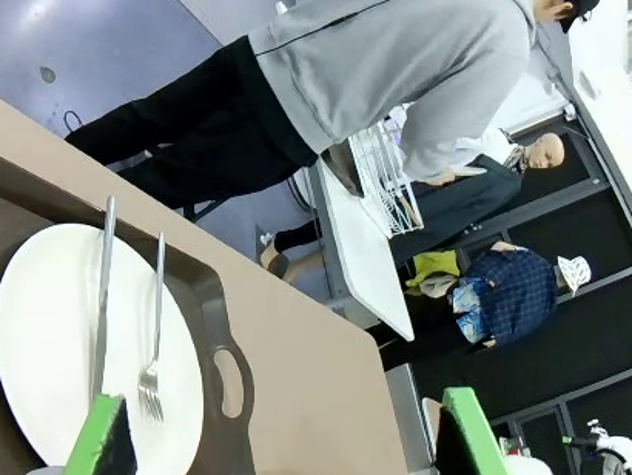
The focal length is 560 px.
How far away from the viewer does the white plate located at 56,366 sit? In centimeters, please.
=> Looks like 40.2 centimeters.
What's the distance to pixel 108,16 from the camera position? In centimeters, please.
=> 226.6 centimeters.
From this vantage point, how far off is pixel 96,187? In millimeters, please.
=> I'd estimate 563 millimeters.
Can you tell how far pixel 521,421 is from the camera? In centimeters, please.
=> About 405.9 centimeters from the camera.
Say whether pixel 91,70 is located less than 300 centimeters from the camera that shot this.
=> Yes
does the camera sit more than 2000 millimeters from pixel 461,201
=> Yes
